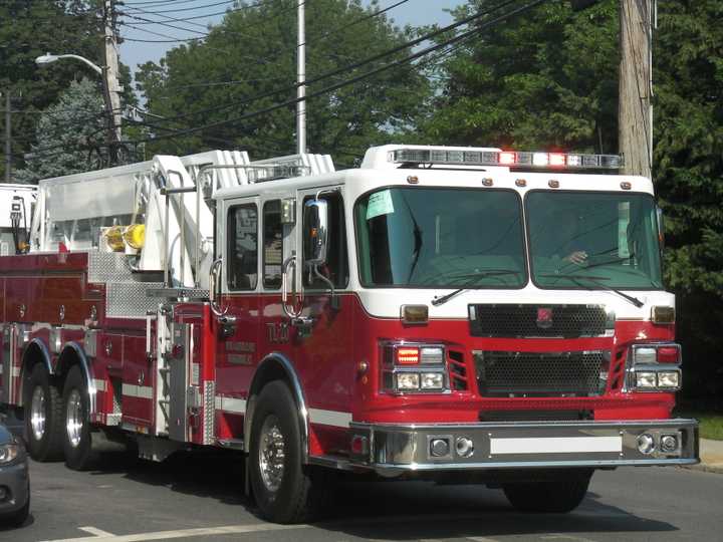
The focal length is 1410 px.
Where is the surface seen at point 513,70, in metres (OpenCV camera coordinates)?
(3.72, -4.90, 34.50)

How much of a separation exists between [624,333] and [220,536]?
126 inches

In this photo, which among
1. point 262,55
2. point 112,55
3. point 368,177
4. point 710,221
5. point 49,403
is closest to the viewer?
point 368,177

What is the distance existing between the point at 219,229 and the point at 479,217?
2577mm

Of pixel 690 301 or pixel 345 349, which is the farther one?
pixel 690 301

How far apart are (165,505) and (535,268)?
3816 millimetres

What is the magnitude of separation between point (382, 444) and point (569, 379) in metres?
1.51

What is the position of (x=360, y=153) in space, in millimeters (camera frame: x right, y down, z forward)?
(-24, -5615, 67062)

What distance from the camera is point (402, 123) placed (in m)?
68.7

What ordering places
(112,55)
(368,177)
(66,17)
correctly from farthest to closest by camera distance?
(66,17)
(112,55)
(368,177)

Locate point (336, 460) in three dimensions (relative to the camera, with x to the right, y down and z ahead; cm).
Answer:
(-17, 131, 977)

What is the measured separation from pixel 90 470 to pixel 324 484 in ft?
14.8

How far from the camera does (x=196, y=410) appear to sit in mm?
11680

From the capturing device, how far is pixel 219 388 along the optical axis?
37.7 ft

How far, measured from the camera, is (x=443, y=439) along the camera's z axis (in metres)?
9.34

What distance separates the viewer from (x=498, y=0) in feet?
129

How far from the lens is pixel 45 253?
1496 centimetres

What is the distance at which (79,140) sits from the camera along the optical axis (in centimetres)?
4738

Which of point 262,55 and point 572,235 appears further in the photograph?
point 262,55

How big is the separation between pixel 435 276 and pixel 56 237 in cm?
830

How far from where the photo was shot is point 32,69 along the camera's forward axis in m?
61.6

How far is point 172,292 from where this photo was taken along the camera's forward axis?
40.5 feet
